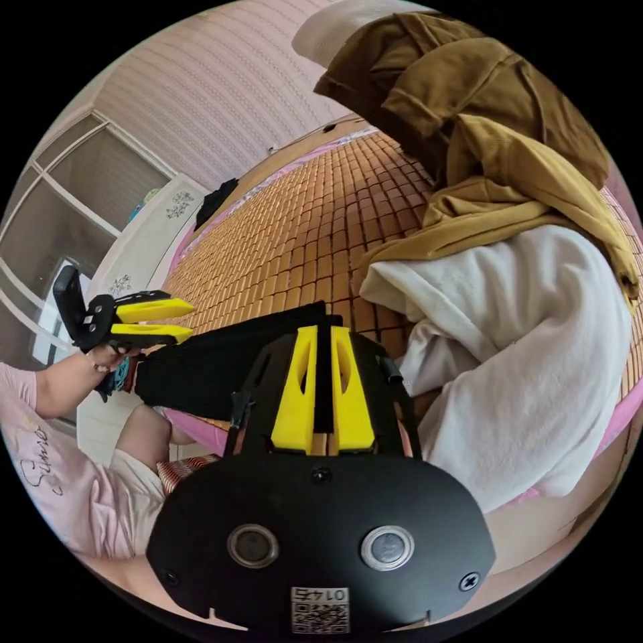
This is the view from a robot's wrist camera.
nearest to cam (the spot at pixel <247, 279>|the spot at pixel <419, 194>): The spot at pixel <419, 194>
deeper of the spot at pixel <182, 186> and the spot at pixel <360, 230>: The spot at pixel <182, 186>
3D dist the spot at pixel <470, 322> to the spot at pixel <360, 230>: 23.0 centimeters
